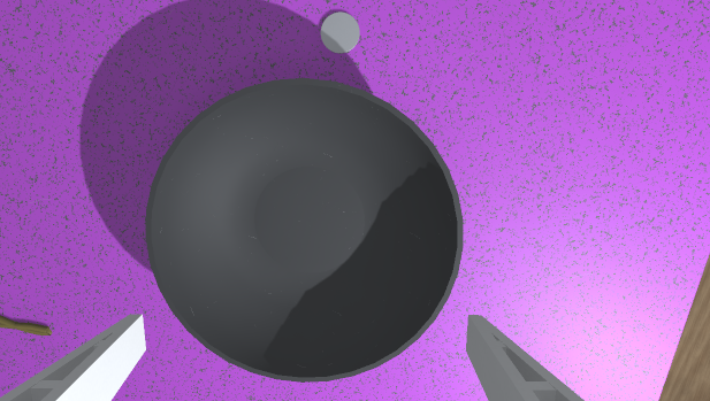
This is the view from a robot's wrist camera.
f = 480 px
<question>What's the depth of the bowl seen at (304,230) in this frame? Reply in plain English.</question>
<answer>The bowl seen at (304,230) has a depth from the camera of 288 millimeters.</answer>
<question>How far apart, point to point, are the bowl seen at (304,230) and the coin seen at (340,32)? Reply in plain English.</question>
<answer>The segment joining the bowl seen at (304,230) and the coin seen at (340,32) has a length of 115 millimeters.</answer>
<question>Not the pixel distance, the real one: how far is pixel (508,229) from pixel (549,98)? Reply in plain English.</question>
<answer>Pixel (549,98) lies at a distance from pixel (508,229) of about 79 millimeters.</answer>
